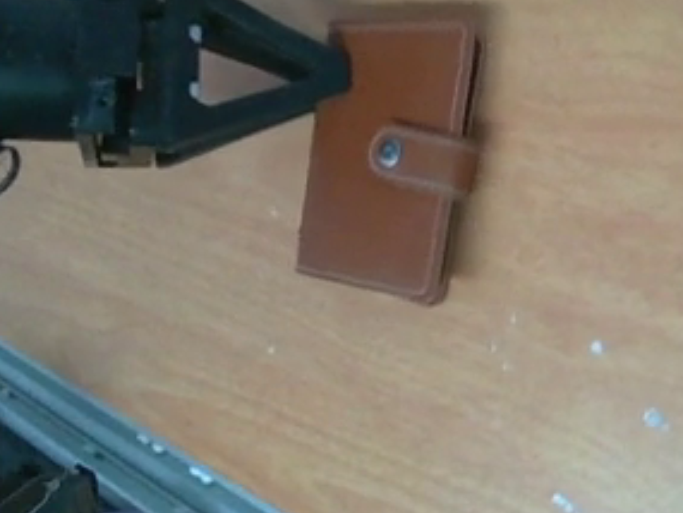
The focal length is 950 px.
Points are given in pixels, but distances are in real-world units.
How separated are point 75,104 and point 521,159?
0.511 ft

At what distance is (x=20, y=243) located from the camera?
0.577 m

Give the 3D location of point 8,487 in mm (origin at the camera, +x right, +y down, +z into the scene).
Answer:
(-174, 120, 513)

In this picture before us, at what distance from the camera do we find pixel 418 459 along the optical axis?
1.202 feet

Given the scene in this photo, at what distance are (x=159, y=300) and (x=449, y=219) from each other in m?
0.195

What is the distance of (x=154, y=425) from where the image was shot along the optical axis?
1.585 feet

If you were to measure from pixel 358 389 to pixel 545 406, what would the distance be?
0.088m

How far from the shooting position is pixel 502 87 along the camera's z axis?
340 mm

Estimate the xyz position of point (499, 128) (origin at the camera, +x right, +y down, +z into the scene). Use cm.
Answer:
(5.8, -4.7, 34.1)

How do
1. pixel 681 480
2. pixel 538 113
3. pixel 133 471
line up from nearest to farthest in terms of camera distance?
1. pixel 681 480
2. pixel 538 113
3. pixel 133 471

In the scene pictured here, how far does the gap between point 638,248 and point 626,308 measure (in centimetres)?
2.0

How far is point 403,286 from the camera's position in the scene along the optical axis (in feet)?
1.140

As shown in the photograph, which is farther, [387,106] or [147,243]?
[147,243]

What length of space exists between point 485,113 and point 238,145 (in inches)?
5.52

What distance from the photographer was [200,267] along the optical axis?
45.9cm

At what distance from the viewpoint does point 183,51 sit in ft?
1.103

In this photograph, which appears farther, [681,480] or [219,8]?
[219,8]

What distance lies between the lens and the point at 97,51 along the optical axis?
0.322m

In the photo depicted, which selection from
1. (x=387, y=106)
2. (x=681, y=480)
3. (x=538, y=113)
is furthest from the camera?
(x=387, y=106)

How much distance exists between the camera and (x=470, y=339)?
34.9 cm

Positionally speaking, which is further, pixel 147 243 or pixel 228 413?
pixel 147 243

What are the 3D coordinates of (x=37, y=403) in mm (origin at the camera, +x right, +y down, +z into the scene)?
(-175, 84, 561)

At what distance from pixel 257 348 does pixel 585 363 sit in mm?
165
